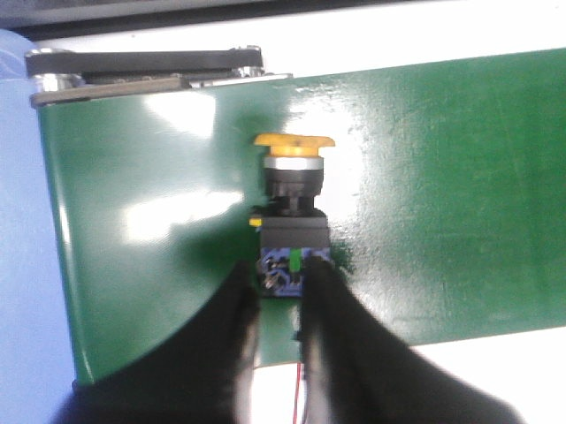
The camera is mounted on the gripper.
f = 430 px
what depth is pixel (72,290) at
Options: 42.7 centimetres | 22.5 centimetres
22.5 centimetres
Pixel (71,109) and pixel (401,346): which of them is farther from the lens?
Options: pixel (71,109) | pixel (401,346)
pixel (71,109)
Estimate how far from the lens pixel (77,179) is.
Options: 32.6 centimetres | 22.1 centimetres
22.1 centimetres
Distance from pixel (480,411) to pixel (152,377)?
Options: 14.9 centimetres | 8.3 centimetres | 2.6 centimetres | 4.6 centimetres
4.6 centimetres
